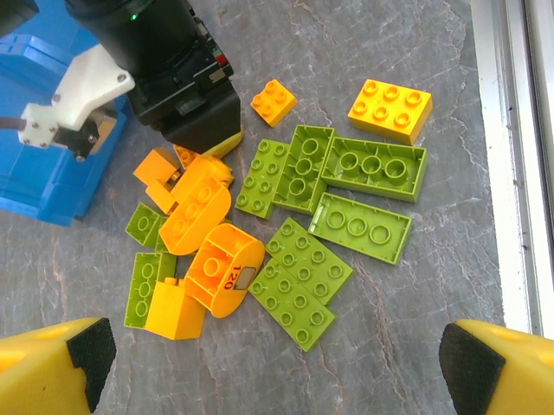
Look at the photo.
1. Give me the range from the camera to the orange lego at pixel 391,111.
It's 23 cm away.
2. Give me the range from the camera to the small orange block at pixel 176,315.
It's 26 cm away.
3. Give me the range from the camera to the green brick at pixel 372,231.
It's 23 cm away.
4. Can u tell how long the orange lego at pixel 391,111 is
I'd guess 5 cm.
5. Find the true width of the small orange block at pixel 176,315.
Something like 4 cm.
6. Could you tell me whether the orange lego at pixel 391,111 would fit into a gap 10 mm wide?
no
